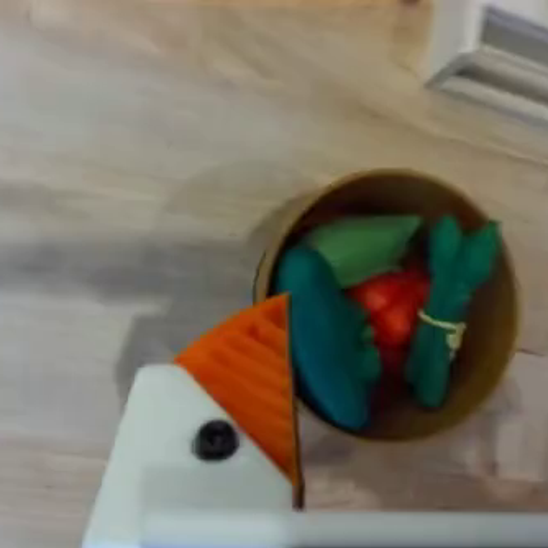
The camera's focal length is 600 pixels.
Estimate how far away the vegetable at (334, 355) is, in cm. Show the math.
True size ≈ 8.9 cm
Edge pixels: (310, 249), (351, 430)
Size in pixels = √((351 − 310)² + (430 − 249)²) = 186 px
Distance from the camera = focal length × true size ÷ size in pixels = 600 × 8.9 ÷ 186 = 28.7 cm
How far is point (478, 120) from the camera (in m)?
0.42
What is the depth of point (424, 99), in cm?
40.9
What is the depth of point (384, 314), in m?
0.33
